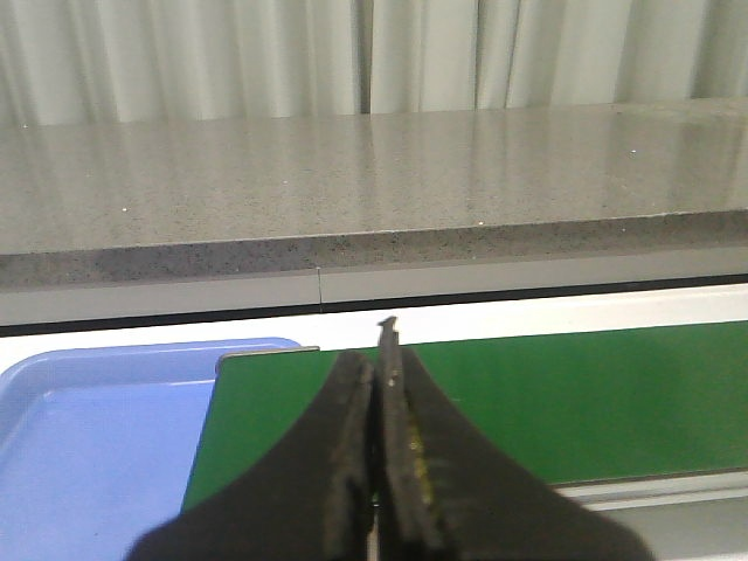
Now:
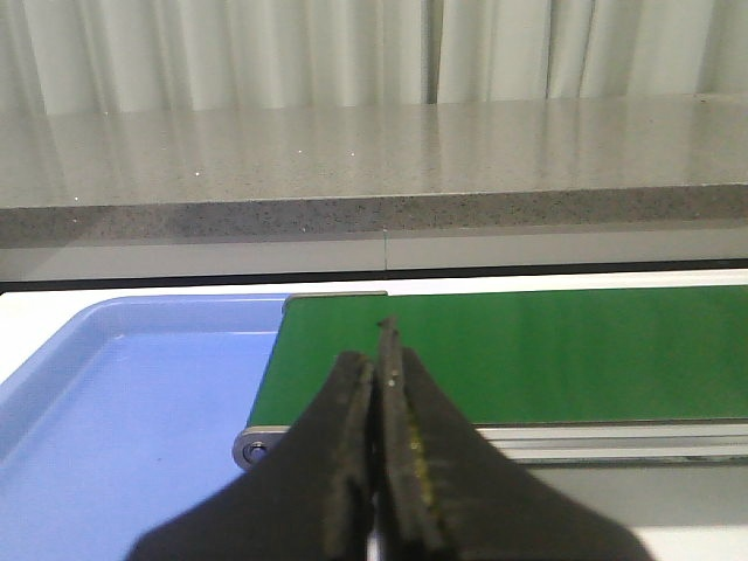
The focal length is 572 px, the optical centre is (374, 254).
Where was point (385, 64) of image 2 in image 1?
[317, 75]
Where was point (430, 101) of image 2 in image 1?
[363, 110]
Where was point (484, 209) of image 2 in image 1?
[413, 245]
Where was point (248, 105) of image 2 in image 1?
[177, 116]
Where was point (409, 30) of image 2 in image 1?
[340, 41]
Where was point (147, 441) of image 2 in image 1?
[83, 514]
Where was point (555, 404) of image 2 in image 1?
hidden
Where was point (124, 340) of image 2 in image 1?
[54, 397]
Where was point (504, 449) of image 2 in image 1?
hidden
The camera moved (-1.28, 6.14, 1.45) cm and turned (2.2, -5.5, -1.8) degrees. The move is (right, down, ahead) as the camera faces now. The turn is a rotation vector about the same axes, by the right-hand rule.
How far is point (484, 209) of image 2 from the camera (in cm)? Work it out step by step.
Same point in image 1: (413, 245)
Lens distortion: small
Corrected for the turn = (413, 245) rotated by (-2.2, 5.5, 1.8) degrees = (469, 269)
Disparity in y = 269 - 209 = 60 px
Pixels from centre = 269 - 254 = 15 px
Depth = (focal length × move down - pixels from centre × move ahead) / disparity = (572 × 6.14 - 15 × 1.45) / 60 = (3512.08 - 21.75) / 60 = 3490.33 / 60 = 58.2 cm
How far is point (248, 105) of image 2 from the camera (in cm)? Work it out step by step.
Same point in image 1: (177, 116)
Lens distortion: small
Corrected for the turn = (177, 116) rotated by (-2.2, 5.5, 1.8) degrees = (242, 137)
Disparity in y = 137 - 105 = 32 px
Pixels from centre = 137 - 254 = -117 px
Depth = (focal length × move down - pixels from centre × move ahead) / disparity = (572 × 6.14 - (-117) × 1.45) / 32 = (3512.08 - (-169.65)) / 32 = 3681.73 / 32 = 115.1 cm
